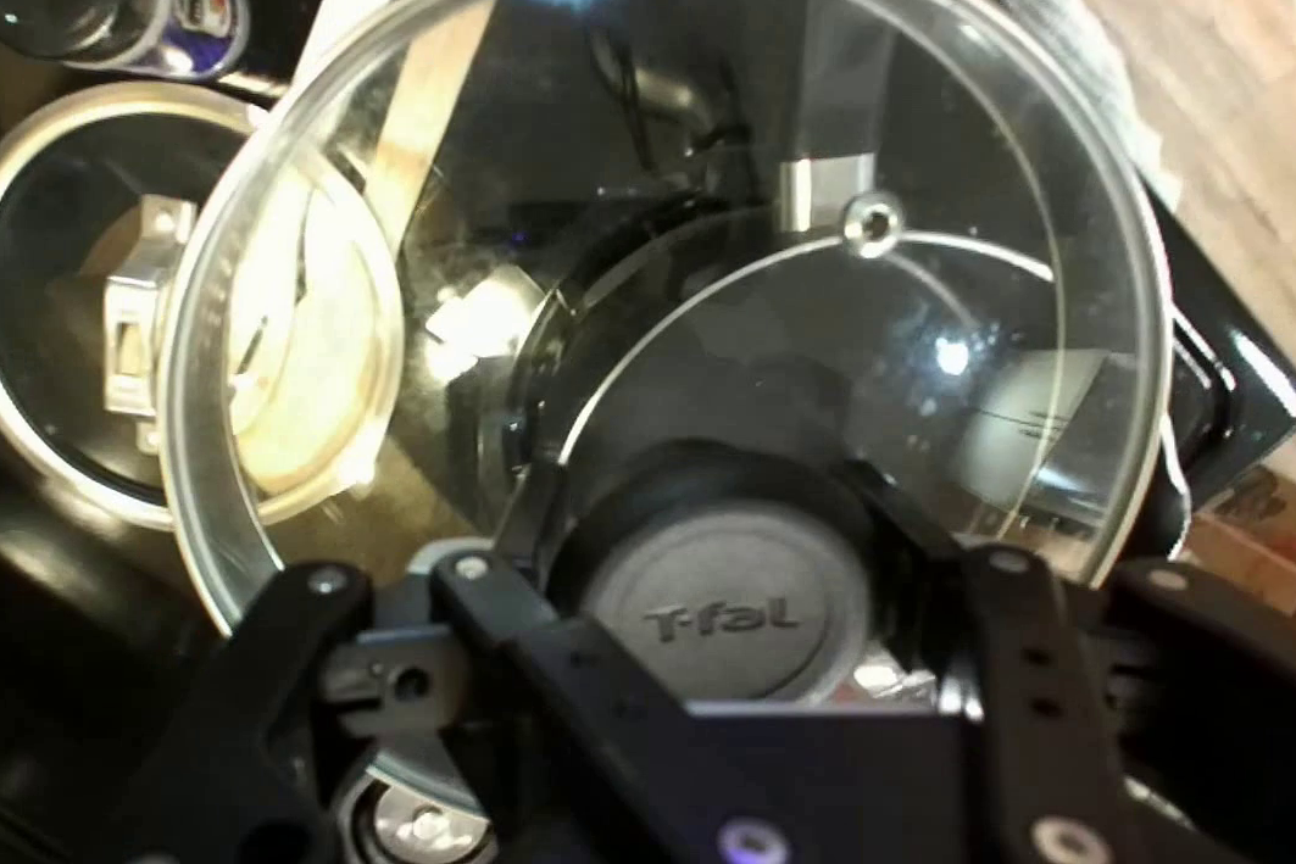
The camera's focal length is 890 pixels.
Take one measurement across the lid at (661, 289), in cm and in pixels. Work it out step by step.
True size ~ 19.9 cm
Opposite edges: (176, 316), (1162, 262)
Size in pixels = sqrt((1162 - 176)**2 + (316 - 262)**2) = 987 px
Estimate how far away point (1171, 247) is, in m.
0.350
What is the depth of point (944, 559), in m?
0.137
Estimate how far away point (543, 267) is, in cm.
35.0
